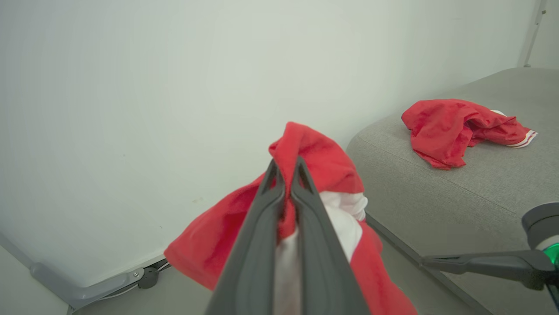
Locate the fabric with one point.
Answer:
(322, 161)

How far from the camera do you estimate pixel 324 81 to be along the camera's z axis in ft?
2.137

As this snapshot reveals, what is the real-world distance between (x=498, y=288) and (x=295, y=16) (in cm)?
69.1

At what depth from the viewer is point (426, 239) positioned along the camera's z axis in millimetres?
450

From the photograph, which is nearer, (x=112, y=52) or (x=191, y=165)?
(x=112, y=52)

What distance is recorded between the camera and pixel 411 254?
53.4cm

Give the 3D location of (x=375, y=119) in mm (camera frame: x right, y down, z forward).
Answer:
(380, -128, 834)

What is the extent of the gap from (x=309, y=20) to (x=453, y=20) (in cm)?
67.1

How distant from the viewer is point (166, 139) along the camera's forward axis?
50.2 centimetres

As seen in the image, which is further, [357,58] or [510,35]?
[510,35]

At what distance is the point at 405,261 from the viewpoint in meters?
0.564

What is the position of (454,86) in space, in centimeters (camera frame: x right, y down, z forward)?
(85.6, -31.7, 100.6)

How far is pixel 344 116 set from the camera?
2.482 feet

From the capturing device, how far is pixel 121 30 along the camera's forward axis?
0.379 meters

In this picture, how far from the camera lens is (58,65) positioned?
1.170 ft

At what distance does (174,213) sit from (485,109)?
76.6cm

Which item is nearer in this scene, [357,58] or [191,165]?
[191,165]

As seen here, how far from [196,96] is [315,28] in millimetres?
358
